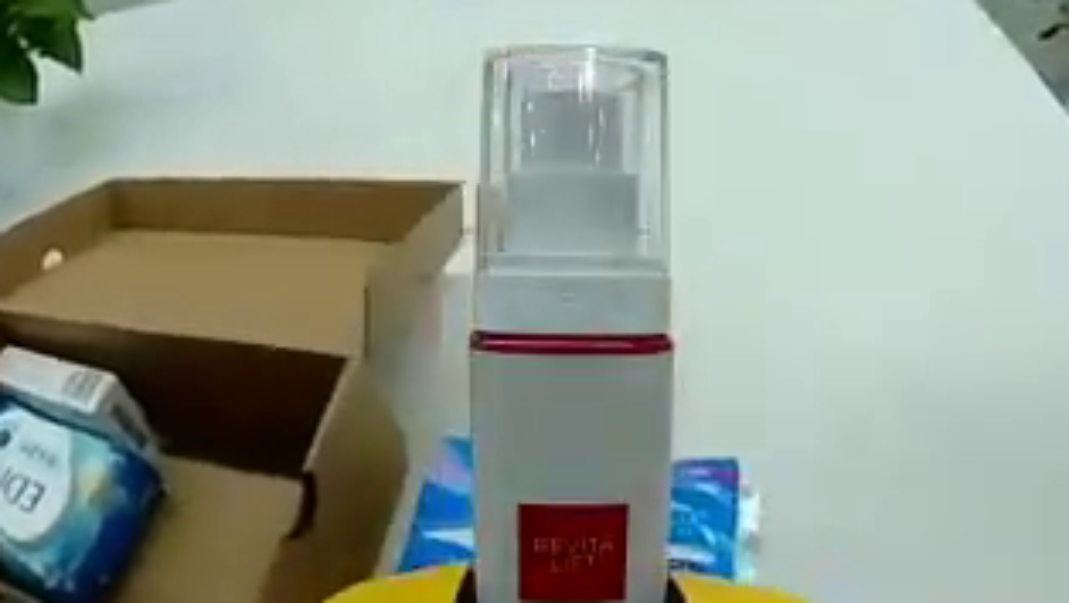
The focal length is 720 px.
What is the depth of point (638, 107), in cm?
9.7
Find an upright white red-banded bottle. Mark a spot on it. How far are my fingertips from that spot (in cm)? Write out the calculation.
Where the fingertips would meet: pixel (609, 547), depth ≈ 12.8 cm
Upright white red-banded bottle: pixel (570, 430), depth ≈ 9.2 cm
Forward = object depth - fingertip depth = 9.2 - 12.8 = -3.6 cm
Right of the fingertips ≈ -0.9 cm
Down from the fingertips ≈ -3.2 cm
Distance = √(forward² + right² + down²) = √((-3.6)² + (-0.9)² + (-3.2)²) = 4.9 cm
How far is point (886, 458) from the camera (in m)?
0.335
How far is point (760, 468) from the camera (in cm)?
34.3
